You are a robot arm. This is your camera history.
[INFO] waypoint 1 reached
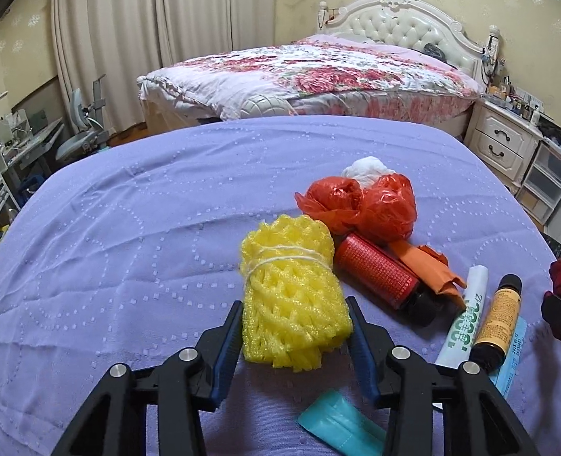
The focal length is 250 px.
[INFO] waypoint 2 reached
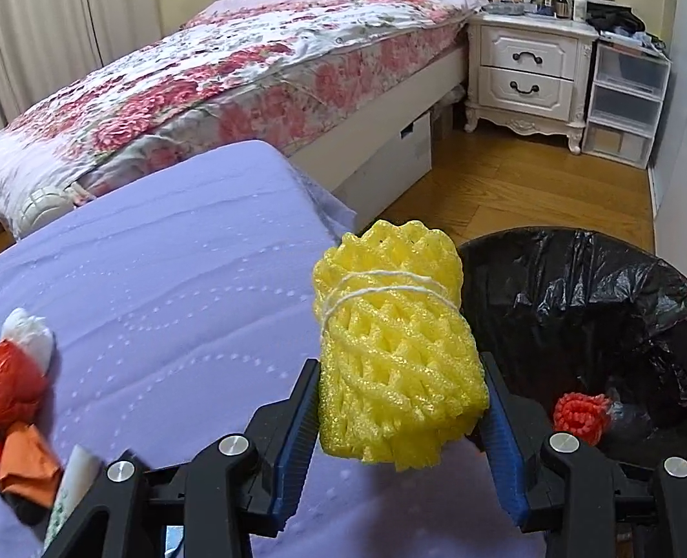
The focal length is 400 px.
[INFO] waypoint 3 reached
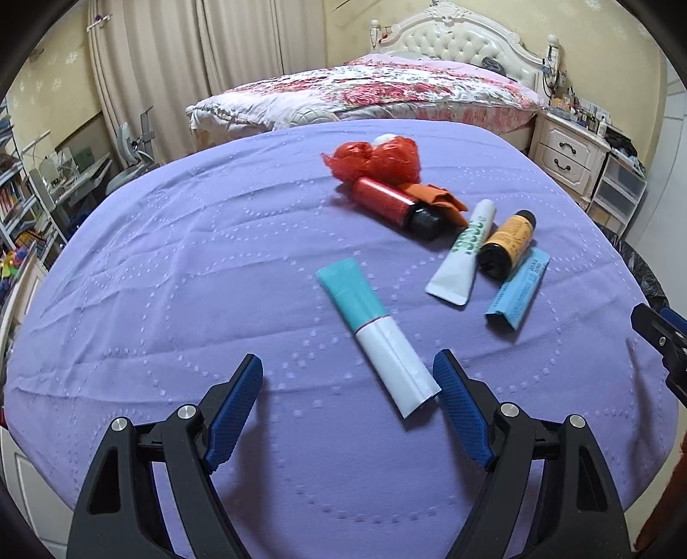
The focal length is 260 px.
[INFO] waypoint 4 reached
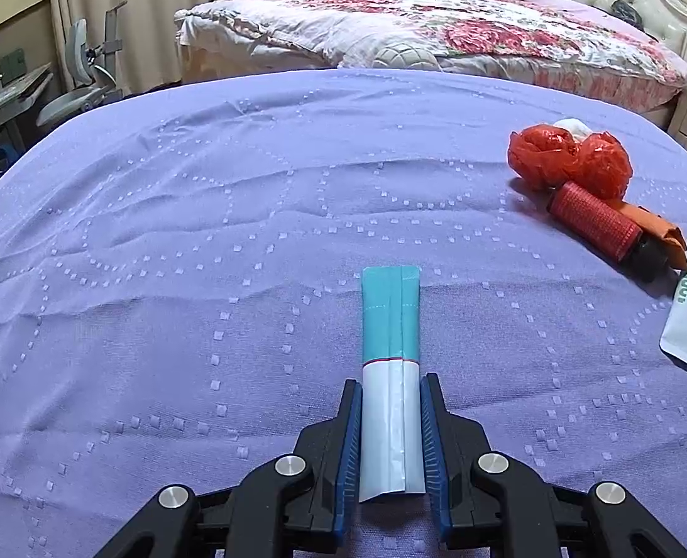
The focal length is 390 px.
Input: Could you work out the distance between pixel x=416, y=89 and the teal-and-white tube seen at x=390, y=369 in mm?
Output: 300 millimeters
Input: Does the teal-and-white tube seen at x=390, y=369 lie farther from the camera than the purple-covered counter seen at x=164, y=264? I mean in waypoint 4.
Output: nope
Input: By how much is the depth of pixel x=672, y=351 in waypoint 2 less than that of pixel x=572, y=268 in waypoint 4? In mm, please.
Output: 51 millimeters
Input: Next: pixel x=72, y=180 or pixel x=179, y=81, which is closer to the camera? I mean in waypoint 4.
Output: pixel x=72, y=180
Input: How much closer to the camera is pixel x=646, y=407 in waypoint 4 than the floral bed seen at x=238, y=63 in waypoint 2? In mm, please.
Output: 575 millimeters
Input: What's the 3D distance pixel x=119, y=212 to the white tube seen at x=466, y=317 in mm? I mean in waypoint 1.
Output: 296 millimeters
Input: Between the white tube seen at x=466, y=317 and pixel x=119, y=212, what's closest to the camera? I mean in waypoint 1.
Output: the white tube seen at x=466, y=317
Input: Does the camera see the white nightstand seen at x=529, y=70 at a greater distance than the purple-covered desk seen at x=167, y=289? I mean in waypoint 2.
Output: yep
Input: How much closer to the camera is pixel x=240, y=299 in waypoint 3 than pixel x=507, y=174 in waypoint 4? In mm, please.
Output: 72 millimeters
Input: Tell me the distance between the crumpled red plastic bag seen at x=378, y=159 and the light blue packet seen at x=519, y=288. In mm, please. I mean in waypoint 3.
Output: 133 millimeters
